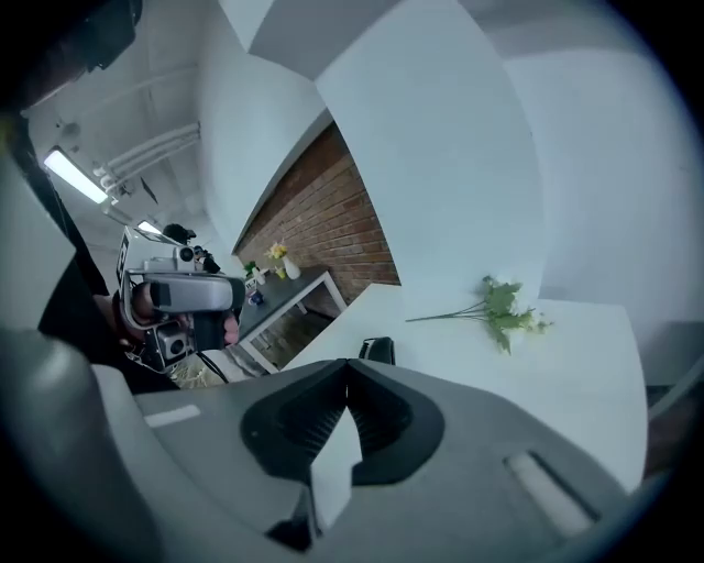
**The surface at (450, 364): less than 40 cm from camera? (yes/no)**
yes

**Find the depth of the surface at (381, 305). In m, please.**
It's 0.523 m away.

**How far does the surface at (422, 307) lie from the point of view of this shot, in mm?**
Around 432 mm.

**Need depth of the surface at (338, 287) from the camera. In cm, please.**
I'd estimate 115.0 cm.

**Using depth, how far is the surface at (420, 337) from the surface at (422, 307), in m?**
roughly 0.100 m

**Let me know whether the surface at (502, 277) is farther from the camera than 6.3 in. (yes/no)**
yes

